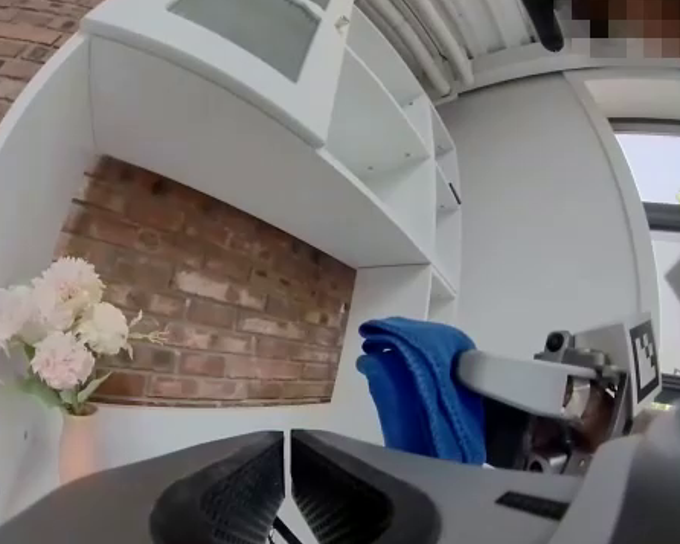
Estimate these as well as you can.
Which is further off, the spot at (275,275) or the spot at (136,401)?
Farther: the spot at (275,275)

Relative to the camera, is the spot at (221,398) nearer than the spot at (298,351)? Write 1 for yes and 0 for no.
1

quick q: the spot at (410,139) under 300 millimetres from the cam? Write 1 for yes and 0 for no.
0

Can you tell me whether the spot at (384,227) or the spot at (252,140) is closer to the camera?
The spot at (252,140) is nearer.

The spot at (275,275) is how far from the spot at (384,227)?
Straight line: 300 millimetres.

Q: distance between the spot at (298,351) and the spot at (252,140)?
540 millimetres

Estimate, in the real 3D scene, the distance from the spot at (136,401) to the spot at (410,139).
Just about 910 millimetres.

